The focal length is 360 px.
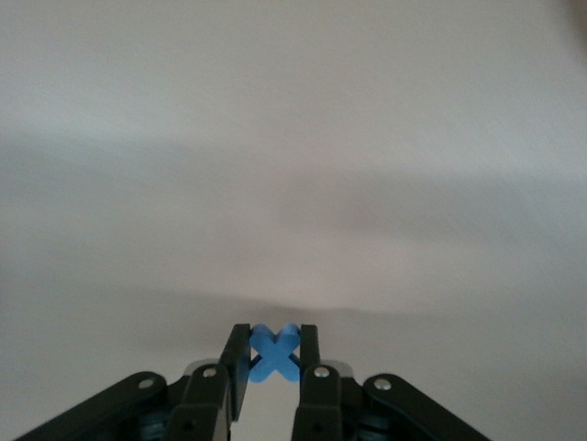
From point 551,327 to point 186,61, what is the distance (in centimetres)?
23.1

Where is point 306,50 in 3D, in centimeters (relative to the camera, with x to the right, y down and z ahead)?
(0.5, -8.3, 16.9)

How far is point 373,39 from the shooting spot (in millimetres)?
167

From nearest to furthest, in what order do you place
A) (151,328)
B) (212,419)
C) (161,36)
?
(212,419) → (161,36) → (151,328)

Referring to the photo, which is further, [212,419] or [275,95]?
[275,95]

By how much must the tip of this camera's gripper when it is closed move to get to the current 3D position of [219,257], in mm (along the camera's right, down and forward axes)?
(-30, -45, 21)

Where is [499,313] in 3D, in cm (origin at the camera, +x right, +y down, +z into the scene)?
(10.7, 4.7, 18.6)

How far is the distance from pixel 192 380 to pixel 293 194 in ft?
0.321

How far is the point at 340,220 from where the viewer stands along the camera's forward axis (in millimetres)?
181

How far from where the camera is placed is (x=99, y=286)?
18.9 centimetres

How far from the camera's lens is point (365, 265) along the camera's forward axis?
18.4cm

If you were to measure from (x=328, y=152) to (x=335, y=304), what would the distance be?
0.078 metres

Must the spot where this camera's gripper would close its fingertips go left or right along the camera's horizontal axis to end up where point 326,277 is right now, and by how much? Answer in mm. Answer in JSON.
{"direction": "right", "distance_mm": 26}

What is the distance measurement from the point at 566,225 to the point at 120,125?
0.230 metres

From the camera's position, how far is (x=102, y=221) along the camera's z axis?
0.184m

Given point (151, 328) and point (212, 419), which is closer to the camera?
point (212, 419)

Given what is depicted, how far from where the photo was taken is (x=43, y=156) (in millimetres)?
179

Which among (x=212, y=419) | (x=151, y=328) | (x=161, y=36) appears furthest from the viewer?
(x=151, y=328)

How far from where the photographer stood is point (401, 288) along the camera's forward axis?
0.608ft

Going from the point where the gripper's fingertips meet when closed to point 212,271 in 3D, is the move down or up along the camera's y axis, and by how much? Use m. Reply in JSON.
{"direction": "up", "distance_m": 0.038}

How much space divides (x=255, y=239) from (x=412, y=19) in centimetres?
12.9

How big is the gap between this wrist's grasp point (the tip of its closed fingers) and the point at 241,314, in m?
0.034

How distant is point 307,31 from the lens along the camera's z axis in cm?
16.8

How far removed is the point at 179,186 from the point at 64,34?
90mm

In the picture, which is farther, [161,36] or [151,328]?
[151,328]

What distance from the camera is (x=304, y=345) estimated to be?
0.140 m

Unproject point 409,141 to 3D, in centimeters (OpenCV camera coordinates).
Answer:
(5.5, -4.0, 17.4)
